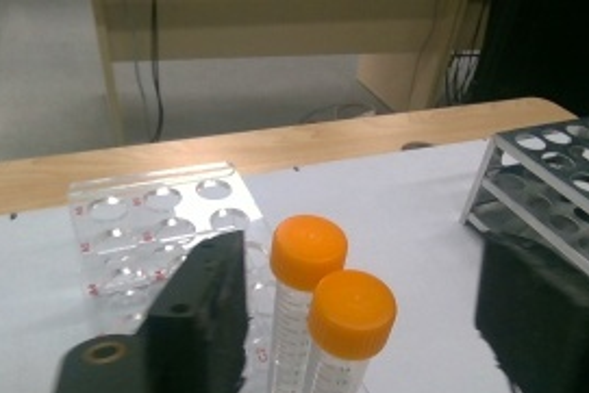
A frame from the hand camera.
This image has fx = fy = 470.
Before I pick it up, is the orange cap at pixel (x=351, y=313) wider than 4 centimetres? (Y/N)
N

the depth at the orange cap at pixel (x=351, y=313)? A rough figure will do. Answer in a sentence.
The depth of the orange cap at pixel (x=351, y=313) is 11 centimetres.

